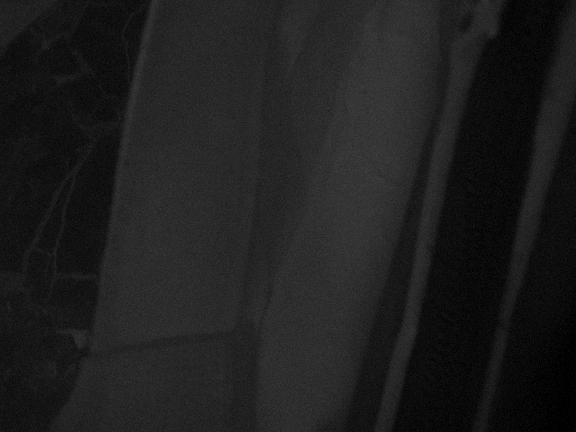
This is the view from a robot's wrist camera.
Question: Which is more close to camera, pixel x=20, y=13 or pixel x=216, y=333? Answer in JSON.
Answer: {"answer": "pixel x=216, y=333"}

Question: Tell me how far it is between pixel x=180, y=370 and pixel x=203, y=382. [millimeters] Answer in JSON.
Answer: {"answer_mm": 6}

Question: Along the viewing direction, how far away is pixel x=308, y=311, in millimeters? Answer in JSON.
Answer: {"answer_mm": 107}

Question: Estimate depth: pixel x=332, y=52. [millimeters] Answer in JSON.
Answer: {"answer_mm": 107}

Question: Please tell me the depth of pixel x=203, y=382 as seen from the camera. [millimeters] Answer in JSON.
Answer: {"answer_mm": 109}

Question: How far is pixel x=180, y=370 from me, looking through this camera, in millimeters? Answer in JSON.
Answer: {"answer_mm": 109}

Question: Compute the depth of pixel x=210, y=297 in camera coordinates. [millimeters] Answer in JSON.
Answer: {"answer_mm": 113}

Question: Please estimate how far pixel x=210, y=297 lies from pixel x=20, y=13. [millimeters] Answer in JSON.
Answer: {"answer_mm": 430}

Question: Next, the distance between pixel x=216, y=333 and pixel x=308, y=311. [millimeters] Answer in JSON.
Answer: {"answer_mm": 24}

